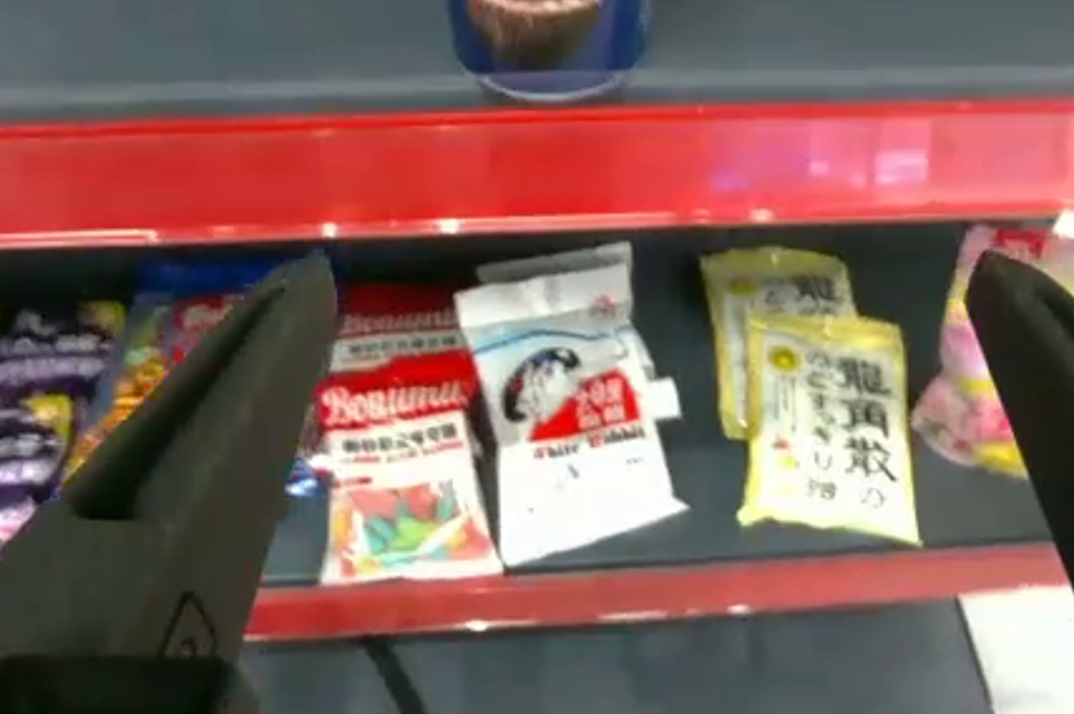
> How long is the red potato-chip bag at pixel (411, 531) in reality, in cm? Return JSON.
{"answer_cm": 16.9}
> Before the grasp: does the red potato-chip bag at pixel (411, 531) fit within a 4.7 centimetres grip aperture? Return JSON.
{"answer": false}
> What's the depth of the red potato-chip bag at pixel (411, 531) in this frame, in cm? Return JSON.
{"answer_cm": 60.0}
